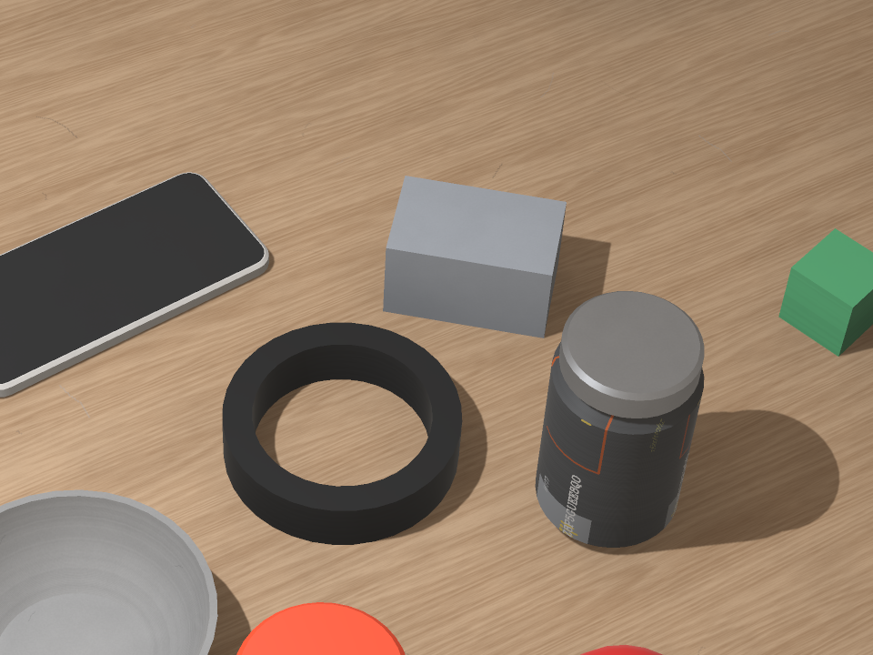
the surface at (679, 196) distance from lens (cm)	105.6
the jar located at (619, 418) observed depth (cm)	85.5
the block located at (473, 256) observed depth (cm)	96.6
